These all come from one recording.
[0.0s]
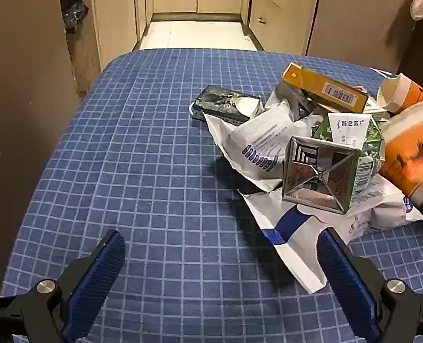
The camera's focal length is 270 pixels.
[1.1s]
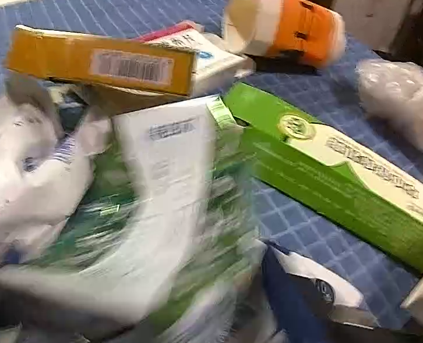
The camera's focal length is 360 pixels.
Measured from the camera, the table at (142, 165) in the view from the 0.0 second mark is 237 millimeters away.
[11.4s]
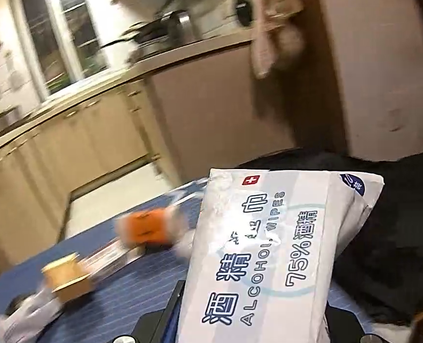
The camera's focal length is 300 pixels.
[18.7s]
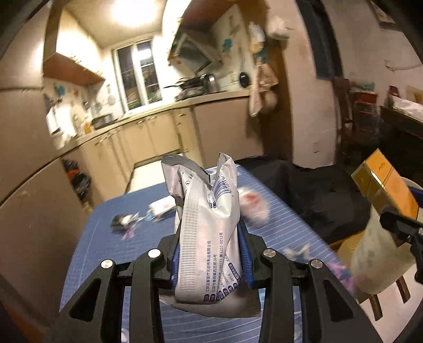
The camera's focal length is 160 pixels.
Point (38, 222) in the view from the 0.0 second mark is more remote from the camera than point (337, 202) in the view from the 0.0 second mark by 31 millimeters.
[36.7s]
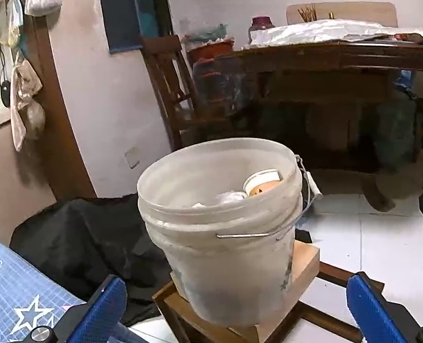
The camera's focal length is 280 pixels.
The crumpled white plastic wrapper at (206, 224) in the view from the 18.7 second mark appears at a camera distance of 90 millimeters.
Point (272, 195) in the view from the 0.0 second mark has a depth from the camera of 185 millimeters.
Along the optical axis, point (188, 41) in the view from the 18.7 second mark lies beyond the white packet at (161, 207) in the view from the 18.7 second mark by 841 millimeters.
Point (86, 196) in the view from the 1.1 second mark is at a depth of 146 millimeters.
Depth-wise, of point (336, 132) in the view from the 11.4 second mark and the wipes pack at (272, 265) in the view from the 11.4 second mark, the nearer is the wipes pack at (272, 265) in the view from the 11.4 second mark.
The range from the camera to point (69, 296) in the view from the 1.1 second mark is 70 millimeters.
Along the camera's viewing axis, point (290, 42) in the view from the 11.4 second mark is 902 millimeters out.
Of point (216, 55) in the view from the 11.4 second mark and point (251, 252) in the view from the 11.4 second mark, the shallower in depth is point (251, 252) in the view from the 11.4 second mark.
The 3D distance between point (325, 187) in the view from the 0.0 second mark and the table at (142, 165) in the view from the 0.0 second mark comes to 156 millimeters.
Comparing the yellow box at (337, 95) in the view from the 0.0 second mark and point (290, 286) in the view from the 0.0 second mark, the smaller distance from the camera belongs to point (290, 286) in the view from the 0.0 second mark.
